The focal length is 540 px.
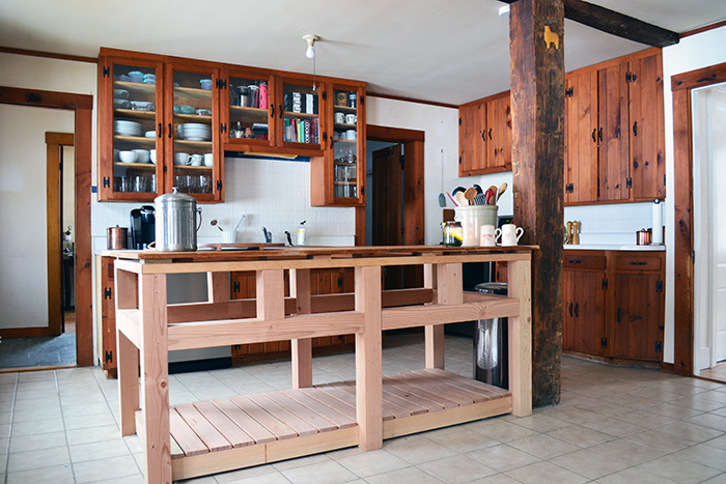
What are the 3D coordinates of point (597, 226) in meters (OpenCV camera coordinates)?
(2.16, -0.14, 5.01)

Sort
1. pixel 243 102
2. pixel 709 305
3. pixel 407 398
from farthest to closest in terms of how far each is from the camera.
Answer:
pixel 243 102
pixel 709 305
pixel 407 398

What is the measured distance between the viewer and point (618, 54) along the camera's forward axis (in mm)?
4492

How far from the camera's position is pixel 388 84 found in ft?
17.8

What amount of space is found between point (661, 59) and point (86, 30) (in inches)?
169

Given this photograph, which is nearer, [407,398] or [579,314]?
[407,398]

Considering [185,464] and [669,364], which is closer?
[185,464]

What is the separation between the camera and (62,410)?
3.17 meters

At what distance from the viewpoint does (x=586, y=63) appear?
4754 mm

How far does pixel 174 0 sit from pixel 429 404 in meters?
2.90

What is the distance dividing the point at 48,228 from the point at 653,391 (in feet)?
19.6

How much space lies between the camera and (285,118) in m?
4.98

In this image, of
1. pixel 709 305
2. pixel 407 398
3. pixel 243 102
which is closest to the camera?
pixel 407 398

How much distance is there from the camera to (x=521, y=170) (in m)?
3.19

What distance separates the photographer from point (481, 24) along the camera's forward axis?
3.92 meters

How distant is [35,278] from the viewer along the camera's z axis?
19.6 ft

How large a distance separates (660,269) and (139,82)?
4329mm

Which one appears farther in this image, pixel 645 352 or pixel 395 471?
pixel 645 352

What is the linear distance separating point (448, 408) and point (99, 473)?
5.24 feet

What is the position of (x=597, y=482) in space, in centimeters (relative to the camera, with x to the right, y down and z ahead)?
(92, 94, 212)

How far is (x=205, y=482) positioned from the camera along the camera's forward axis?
7.02 ft

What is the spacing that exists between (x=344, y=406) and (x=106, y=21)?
307cm

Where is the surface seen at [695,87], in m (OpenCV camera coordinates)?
(2.40, -1.12, 3.93)
